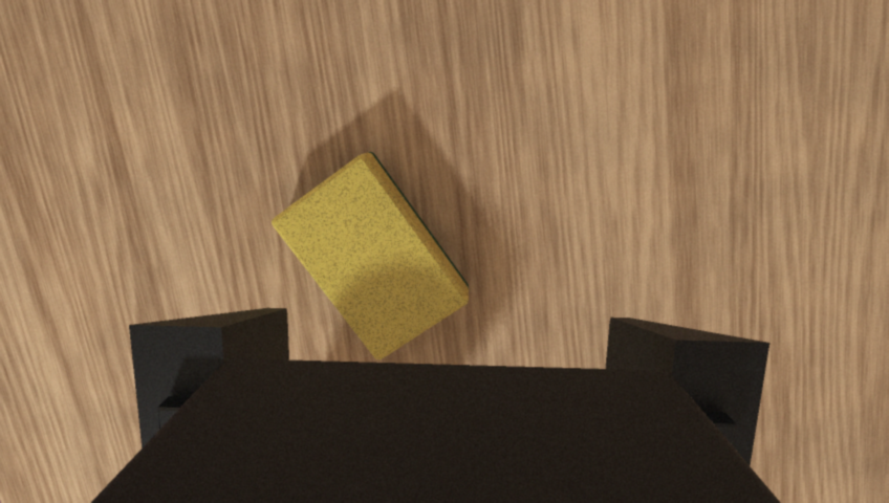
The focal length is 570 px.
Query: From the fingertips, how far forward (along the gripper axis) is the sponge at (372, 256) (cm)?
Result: 11.0 cm along the approach axis.
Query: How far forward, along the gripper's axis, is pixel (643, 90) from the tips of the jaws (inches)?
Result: 5.2 in more.
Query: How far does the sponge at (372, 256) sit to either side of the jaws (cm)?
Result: Something like 3.8 cm left.
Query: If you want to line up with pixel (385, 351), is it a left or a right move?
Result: For pixel (385, 351), it's left.
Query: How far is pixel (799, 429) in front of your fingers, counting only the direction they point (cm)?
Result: About 12.9 cm.
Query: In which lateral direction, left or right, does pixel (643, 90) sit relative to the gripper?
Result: right
